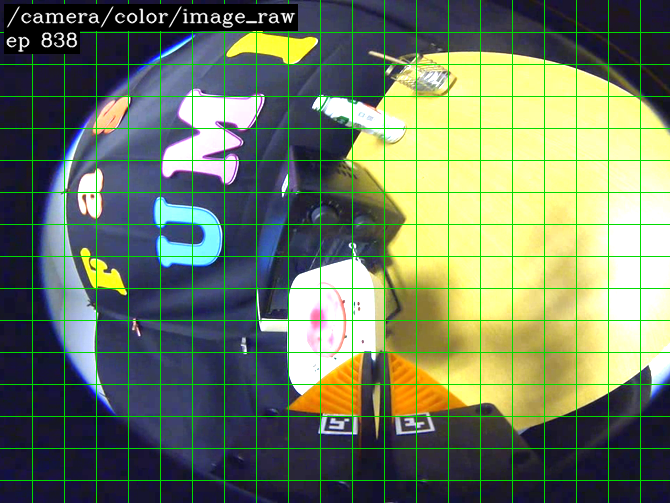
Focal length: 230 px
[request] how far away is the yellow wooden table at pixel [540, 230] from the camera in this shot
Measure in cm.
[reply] 16.3 cm
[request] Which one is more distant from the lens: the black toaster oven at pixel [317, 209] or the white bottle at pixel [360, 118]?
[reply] the white bottle
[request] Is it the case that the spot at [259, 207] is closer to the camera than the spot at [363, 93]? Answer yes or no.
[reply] no
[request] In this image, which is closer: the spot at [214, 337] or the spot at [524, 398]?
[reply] the spot at [524, 398]
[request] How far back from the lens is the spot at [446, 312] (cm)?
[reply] 26.5 cm
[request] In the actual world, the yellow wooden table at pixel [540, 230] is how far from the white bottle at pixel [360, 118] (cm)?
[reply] 37.0 cm
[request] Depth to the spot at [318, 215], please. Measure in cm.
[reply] 30.1 cm
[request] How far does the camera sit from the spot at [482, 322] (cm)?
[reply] 21.2 cm
